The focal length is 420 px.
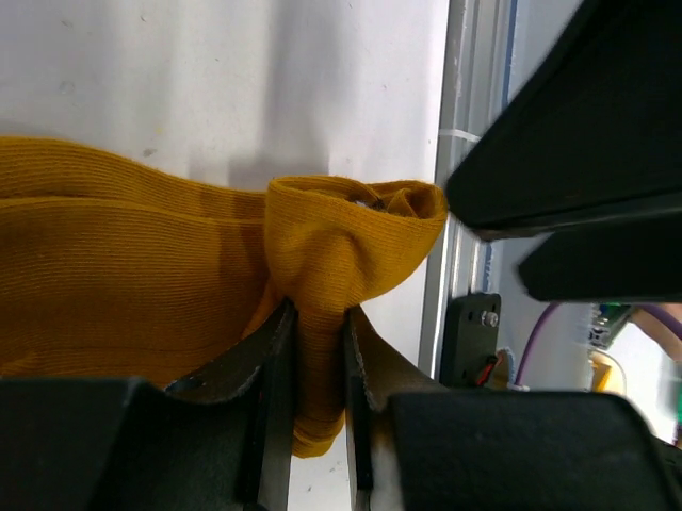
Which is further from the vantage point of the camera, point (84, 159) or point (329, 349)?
point (329, 349)

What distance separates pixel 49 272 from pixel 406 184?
10.9 cm

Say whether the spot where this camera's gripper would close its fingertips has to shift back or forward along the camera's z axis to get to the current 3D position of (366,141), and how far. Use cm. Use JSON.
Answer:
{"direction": "forward", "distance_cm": 4.1}

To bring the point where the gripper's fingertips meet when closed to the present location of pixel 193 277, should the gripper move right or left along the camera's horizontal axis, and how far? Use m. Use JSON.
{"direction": "left", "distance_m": 0.038}

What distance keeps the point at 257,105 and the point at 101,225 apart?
69mm

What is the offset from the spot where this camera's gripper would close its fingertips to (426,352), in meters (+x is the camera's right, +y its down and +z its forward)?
(0.060, 0.041, 0.110)

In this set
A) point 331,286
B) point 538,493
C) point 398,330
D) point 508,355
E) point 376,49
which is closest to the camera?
point 538,493

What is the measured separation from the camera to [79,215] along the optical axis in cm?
9.7

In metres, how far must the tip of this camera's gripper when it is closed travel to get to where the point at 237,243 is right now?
0.038

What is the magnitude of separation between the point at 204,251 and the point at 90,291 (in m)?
0.033

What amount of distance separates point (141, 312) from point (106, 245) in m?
0.022

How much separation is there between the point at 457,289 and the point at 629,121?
0.219 metres

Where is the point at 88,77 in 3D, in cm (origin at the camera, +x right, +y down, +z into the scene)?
(-6.4, -4.6, 10.5)

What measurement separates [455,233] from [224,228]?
0.569 feet

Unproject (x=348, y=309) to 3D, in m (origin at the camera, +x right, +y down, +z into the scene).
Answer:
(0.003, 0.015, 0.127)

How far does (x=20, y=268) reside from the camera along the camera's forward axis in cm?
9.2

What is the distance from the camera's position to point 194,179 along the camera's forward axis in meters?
0.131

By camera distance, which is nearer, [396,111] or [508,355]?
[396,111]

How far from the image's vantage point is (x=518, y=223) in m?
0.076

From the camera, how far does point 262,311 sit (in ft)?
0.465

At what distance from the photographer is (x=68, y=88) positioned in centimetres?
10.2

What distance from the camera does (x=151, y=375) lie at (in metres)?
0.123

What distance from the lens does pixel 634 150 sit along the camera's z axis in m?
0.064

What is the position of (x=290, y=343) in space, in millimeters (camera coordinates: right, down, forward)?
(-13, 22, 110)

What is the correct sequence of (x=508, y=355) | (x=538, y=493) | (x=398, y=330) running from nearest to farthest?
(x=538, y=493), (x=398, y=330), (x=508, y=355)

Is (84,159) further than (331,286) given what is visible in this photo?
No

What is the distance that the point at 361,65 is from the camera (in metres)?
0.182
